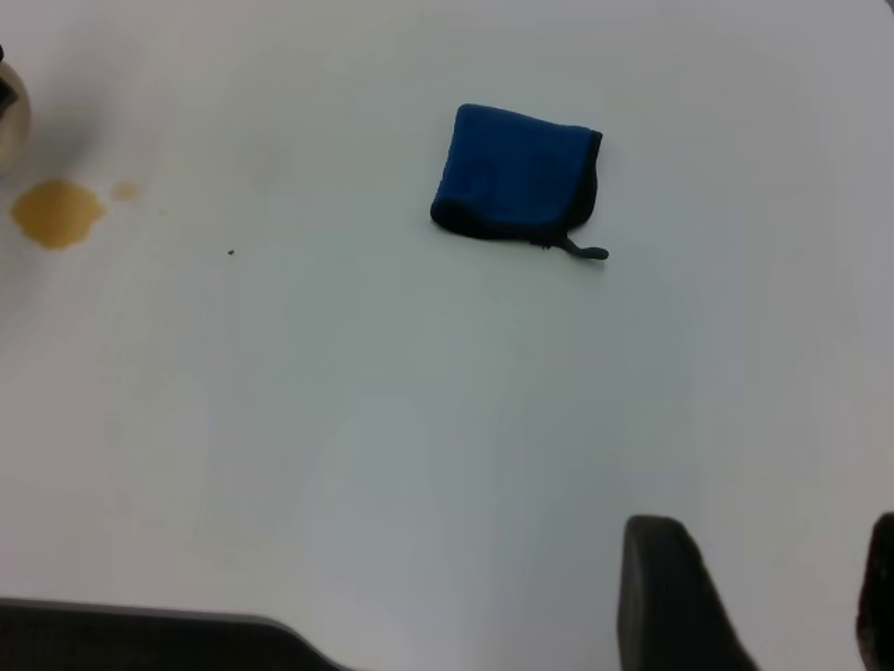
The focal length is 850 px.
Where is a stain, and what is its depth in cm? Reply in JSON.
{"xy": [57, 213], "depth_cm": 59.9}
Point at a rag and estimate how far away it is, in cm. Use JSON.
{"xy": [513, 175], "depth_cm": 61.3}
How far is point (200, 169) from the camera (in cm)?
62.4
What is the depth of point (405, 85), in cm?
67.6
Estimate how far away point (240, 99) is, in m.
0.664
